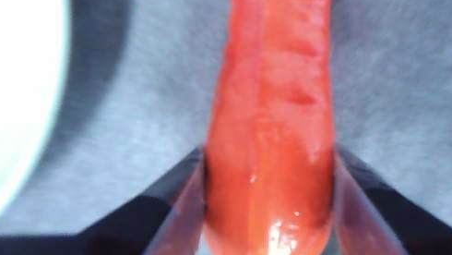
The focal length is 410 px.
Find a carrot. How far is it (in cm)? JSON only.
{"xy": [268, 150], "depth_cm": 11.0}
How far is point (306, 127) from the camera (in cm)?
11.4
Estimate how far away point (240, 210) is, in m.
0.11
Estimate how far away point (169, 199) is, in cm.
9.6
